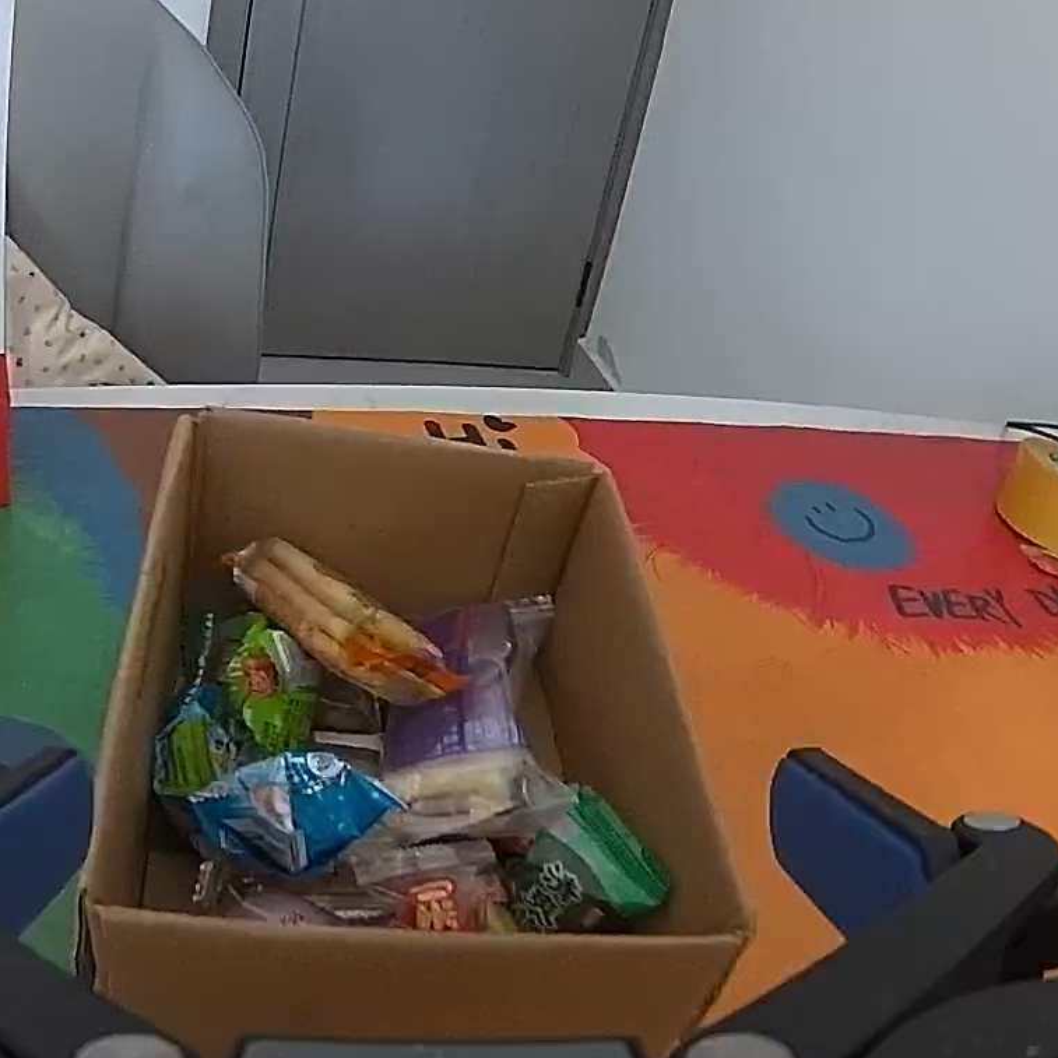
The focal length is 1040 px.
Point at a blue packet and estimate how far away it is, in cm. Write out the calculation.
Position in the image: (287, 812)
Opposite edges: (264, 758), (327, 867)
Apparent size = √((327 - 264)² + (867 - 758)²) = 126 px
True size ≈ 3.4 cm
Distance from the camera = focal length × true size / apparent size = 1040 × 3.4 / 126 = 28.1 cm
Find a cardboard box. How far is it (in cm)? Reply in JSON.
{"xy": [426, 523], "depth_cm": 38.2}
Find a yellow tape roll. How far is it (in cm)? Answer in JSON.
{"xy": [1055, 498], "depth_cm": 59.0}
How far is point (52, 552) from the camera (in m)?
0.439
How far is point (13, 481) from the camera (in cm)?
47.2
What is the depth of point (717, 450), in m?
0.624
